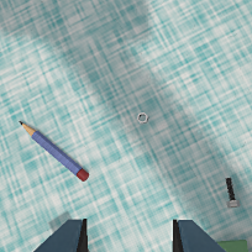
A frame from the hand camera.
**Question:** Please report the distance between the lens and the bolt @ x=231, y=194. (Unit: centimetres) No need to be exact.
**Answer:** Estimated at 37 centimetres.

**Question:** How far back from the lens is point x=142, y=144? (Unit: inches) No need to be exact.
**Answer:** The camera is 16 inches from point x=142, y=144.

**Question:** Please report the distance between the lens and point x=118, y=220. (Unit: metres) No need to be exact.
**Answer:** I'd say 0.39 metres.

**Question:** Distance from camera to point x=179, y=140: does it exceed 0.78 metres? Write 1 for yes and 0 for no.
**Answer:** 0

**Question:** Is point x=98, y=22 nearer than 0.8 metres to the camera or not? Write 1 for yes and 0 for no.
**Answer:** 1

